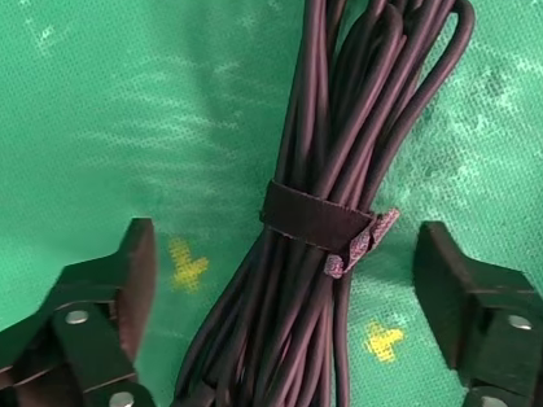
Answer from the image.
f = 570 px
Q: How far is the dark strap from where the picture was taken? Measure in inches.
A: around 5.6 in
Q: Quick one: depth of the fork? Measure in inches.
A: not in frame
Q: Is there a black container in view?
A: no
